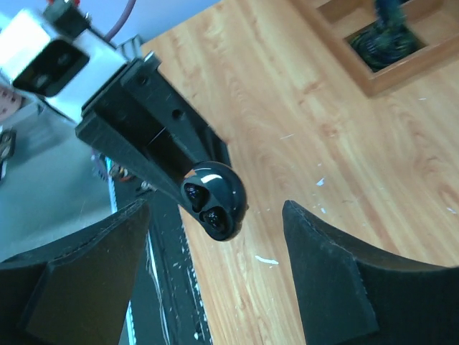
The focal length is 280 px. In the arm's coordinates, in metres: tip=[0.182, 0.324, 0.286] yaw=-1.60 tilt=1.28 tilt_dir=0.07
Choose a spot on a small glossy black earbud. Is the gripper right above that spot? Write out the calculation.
Small glossy black earbud: at (214, 192)
Spot straight below the gripper: (223, 213)
Error right in the image ≈ -0.003 m
Error up in the image ≈ 0.011 m
Image right, in the arm's axes = (cos(yaw), sin(yaw)) = (cos(-1.60), sin(-1.60)) = (-0.029, -1.000)
Image up, in the arm's axes = (-sin(yaw), cos(yaw)) = (1.000, -0.029)
Move = error right * image right + error up * image up = -0.003 * (-0.029, -1.000) + 0.011 * (1.000, -0.029) = (0.011, 0.003) m
New position = tip + move = (0.182, 0.324) + (0.011, 0.003) = (0.193, 0.327) m
Length of the move = sqrt(0.011^2 + 0.003^2) = 0.011 m
Lined up (within 0.02 m)? 0.011 < 0.02, so yes
